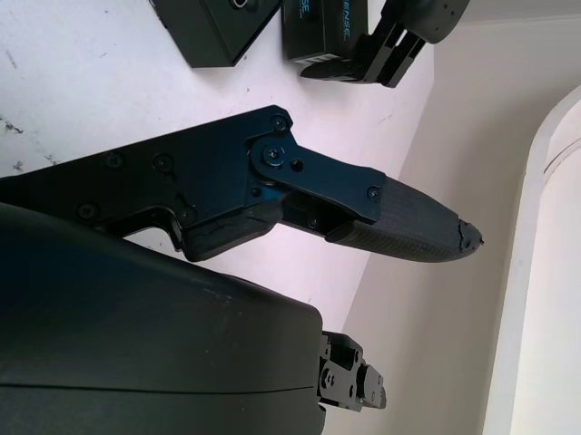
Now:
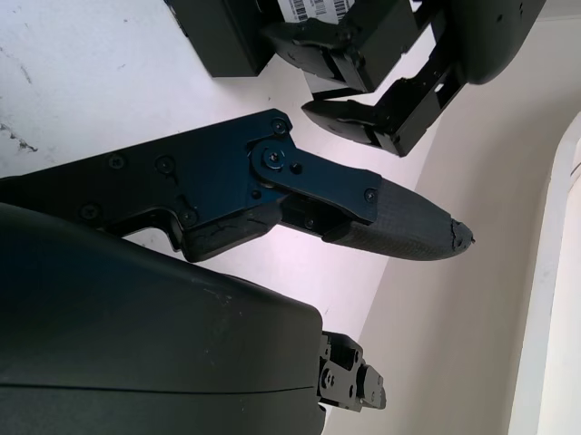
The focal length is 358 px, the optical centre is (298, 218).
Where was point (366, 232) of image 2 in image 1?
on the gripper
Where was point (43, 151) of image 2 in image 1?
[28, 133]
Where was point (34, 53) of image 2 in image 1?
[19, 40]
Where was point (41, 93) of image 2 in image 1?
[25, 78]
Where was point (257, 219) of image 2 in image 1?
on the gripper
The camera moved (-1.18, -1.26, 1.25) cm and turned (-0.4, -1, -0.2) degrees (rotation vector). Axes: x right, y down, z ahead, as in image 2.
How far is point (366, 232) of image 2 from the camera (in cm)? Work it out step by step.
In image 1: it moves with the camera, so can't triangulate
Depth by eye ≈ 9.6 cm
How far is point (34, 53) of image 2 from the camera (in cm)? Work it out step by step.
In image 1: (19, 40)
Lens distortion: small
Without the rotation = (19, 40) rotated by (0.4, 1, 0.2) degrees = (29, 38)
Parallax in y = 38 - 53 = -15 px
Pixels from centre = 38 - 218 = -180 px
Depth = (focal length × move down - pixels from centre × move ahead) / parallax = (358 × (-1.26) - (-180) × 1.25) / (-15) = (-451.08 - (-225)) / (-15) = -226.08 / (-15) = 15.1 cm
